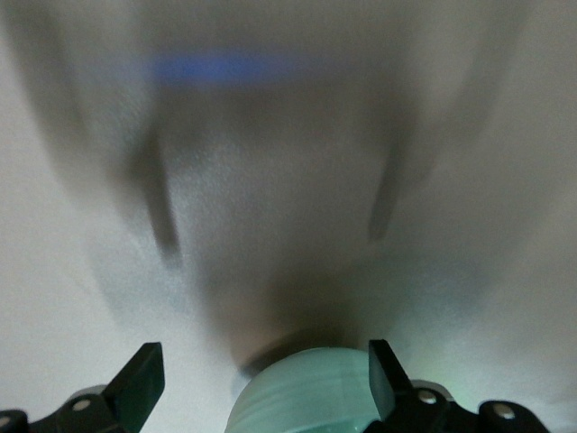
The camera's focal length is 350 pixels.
(1) From where this photo was taken, how far away is pixel column 358, row 69? Measure in metres. Leave out the unit.
Solution: 0.115
(2) Identify the one closer to the camera: pixel column 415, row 20 or pixel column 429, row 108.
Solution: pixel column 415, row 20
(3) In this picture, how far from the camera is pixel column 287, row 144? Measure in metres. Leave out the unit.
Solution: 0.129
